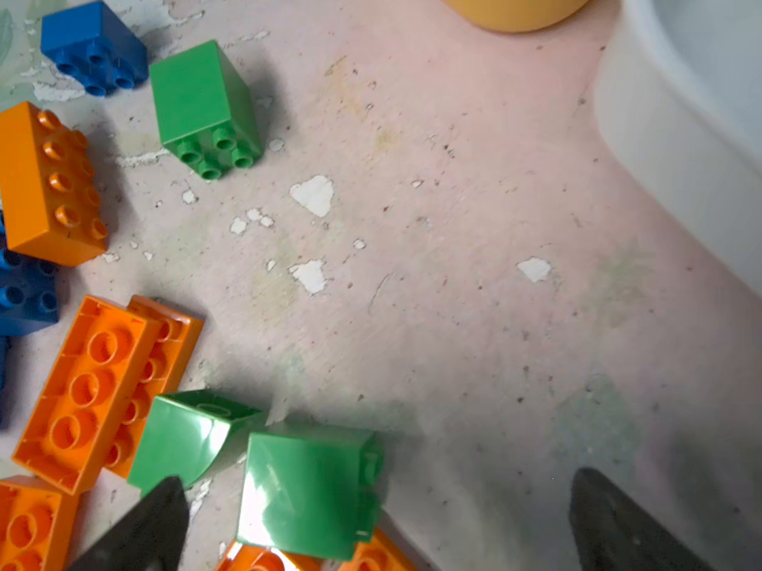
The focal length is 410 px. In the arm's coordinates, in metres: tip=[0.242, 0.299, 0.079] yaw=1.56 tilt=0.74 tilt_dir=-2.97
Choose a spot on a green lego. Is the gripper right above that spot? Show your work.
Green lego: pixel (204, 108)
Going straight down, the gripper lands at: (397, 443)
Offset right in the picture ≈ -0.074 m
Offset up in the picture ≈ 0.124 m
Picture right, in the arm's axes = (cos(yaw), sin(yaw)) = (cos(1.56), sin(1.56)) = (0.011, 1.000)
Picture up, in the arm's axes = (-sin(yaw), cos(yaw)) = (-1.000, 0.011)
Move = offset right * picture right + offset up * picture up = -0.074 * (0.011, 1.000) + 0.124 * (-1.000, 0.011) = (-0.125, -0.073) m
Goal = tip + move = (0.242, 0.299) + (-0.125, -0.073) = (0.117, 0.226) m
Length of the move = sqrt((-0.125)^2 + (-0.073)^2) = 0.145 m
Lined up (within 0.02 m)? 0.145 >= 0.02, so no
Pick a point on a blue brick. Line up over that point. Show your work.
Blue brick: pixel (2, 295)
Going straight down, the gripper lands at: (397, 443)
Offset right in the picture ≈ -0.159 m
Offset up in the picture ≈ 0.054 m
Picture right, in the arm's axes = (cos(yaw), sin(yaw)) = (cos(1.56), sin(1.56)) = (0.011, 1.000)
Picture up, in the arm's axes = (-sin(yaw), cos(yaw)) = (-1.000, 0.011)
Move = offset right * picture right + offset up * picture up = -0.159 * (0.011, 1.000) + 0.054 * (-1.000, 0.011) = (-0.056, -0.158) m
Goal = tip + move = (0.242, 0.299) + (-0.056, -0.158) = (0.186, 0.141) m
Length of the move = sqrt((-0.056)^2 + (-0.158)^2) = 0.168 m
Lined up to begin with (within 0.02 m)? 0.168 >= 0.02, so no
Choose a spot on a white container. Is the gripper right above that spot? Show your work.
White container: pixel (722, 60)
Going straight down, the gripper lands at: (397, 443)
Offset right in the picture ≈ 0.138 m
Offset up in the picture ≈ 0.143 m
Picture right, in the arm's axes = (cos(yaw), sin(yaw)) = (cos(1.56), sin(1.56)) = (0.011, 1.000)
Picture up, in the arm's axes = (-sin(yaw), cos(yaw)) = (-1.000, 0.011)
Move = offset right * picture right + offset up * picture up = 0.138 * (0.011, 1.000) + 0.143 * (-1.000, 0.011) = (-0.141, 0.140) m
Goal = tip + move = (0.242, 0.299) + (-0.141, 0.140) = (0.101, 0.439) m
Length of the move = sqrt((-0.141)^2 + 0.140^2) = 0.199 m
Lined up (within 0.02 m)? 0.199 >= 0.02, so no
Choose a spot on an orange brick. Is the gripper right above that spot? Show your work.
Orange brick: pixel (51, 202)
Going straight down, the gripper lands at: (397, 443)
Offset right in the picture ≈ -0.143 m
Offset up in the picture ≈ 0.090 m
Picture right, in the arm's axes = (cos(yaw), sin(yaw)) = (cos(1.56), sin(1.56)) = (0.011, 1.000)
Picture up, in the arm's axes = (-sin(yaw), cos(yaw)) = (-1.000, 0.011)
Move = offset right * picture right + offset up * picture up = -0.143 * (0.011, 1.000) + 0.090 * (-1.000, 0.011) = (-0.092, -0.142) m
Goal = tip + move = (0.242, 0.299) + (-0.092, -0.142) = (0.150, 0.157) m
Length of the move = sqrt((-0.092)^2 + (-0.142)^2) = 0.169 m
Lined up (within 0.02 m)? 0.169 >= 0.02, so no
